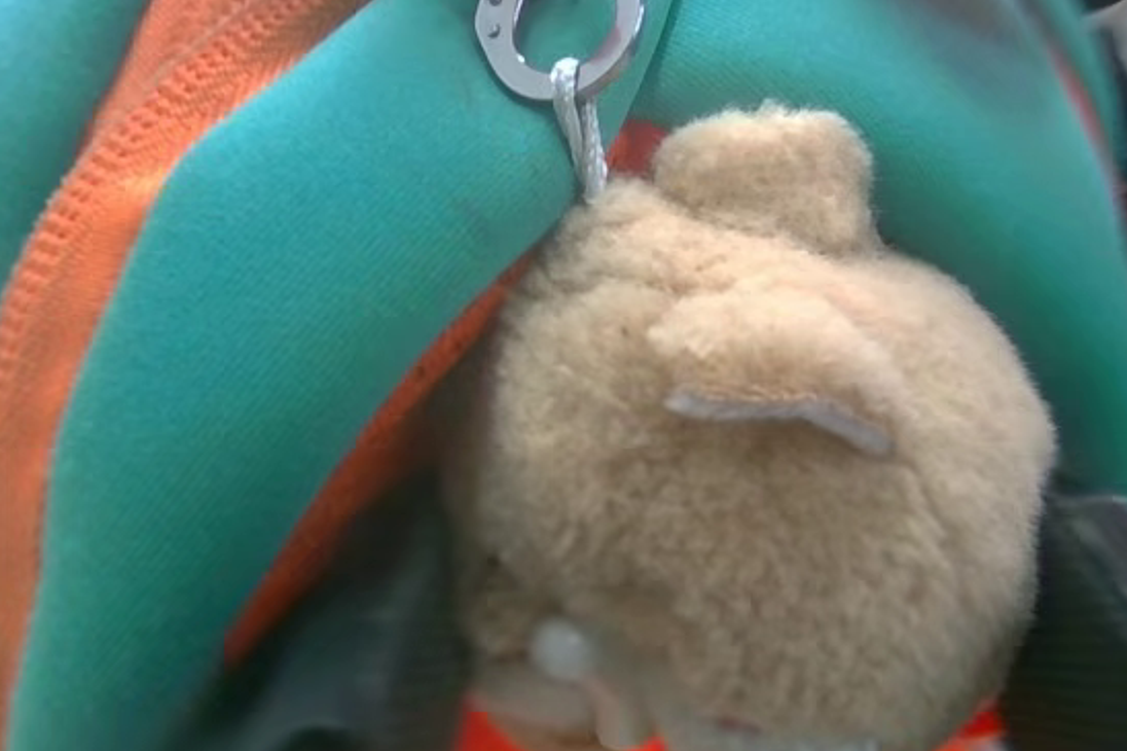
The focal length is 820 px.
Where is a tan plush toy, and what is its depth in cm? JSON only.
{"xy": [764, 519], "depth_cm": 6.4}
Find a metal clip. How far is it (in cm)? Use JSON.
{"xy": [558, 25], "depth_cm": 7.4}
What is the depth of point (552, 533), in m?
0.067
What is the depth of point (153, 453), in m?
0.061
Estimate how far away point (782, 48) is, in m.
0.077
